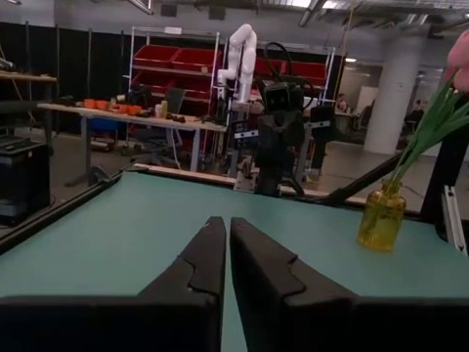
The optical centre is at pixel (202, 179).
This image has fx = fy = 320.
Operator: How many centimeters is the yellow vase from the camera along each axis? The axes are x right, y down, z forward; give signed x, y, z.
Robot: (32.5, 5.2, 55.6)
